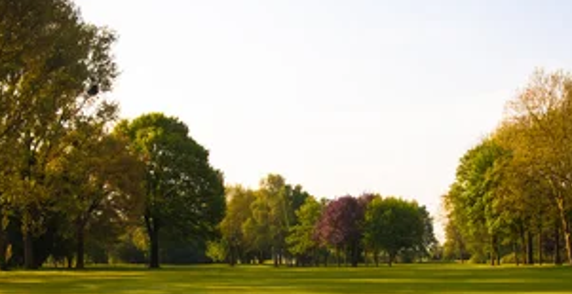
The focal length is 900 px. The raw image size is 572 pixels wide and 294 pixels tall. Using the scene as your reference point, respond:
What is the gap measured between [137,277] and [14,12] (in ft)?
62.3

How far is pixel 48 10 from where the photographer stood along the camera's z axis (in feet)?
198

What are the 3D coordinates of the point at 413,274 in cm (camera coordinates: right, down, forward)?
(1003, 999, 7119)

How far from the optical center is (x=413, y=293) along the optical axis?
40.2 m

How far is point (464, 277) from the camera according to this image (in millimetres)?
60757

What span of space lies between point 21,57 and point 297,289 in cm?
2818

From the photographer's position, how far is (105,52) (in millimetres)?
73166

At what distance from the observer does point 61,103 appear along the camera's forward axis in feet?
230

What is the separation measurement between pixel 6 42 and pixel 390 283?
95.8ft

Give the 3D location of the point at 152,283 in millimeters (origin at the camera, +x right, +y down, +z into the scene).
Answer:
(-7093, 7321, 49909)

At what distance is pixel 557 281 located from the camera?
50844 millimetres

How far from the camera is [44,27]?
201 feet

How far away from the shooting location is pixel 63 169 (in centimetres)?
7557

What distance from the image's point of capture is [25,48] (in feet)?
198

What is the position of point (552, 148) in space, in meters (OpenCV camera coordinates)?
(23.47, 0.20, 78.47)

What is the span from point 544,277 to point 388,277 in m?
10.2

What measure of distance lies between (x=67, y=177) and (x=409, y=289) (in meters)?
42.0

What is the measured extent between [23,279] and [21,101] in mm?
16106
